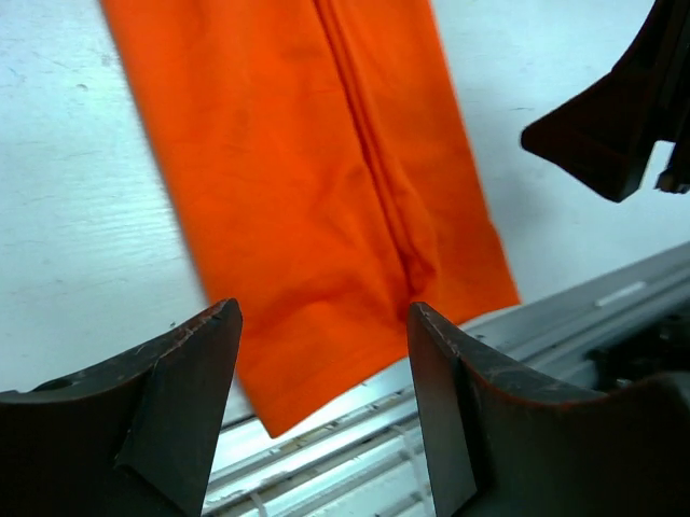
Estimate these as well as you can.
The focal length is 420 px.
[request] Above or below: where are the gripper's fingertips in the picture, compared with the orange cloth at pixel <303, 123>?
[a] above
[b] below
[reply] b
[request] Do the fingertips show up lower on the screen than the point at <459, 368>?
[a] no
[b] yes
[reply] a
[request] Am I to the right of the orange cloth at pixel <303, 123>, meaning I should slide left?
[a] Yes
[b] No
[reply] a
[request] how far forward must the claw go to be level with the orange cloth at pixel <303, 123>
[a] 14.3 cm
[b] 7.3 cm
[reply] a
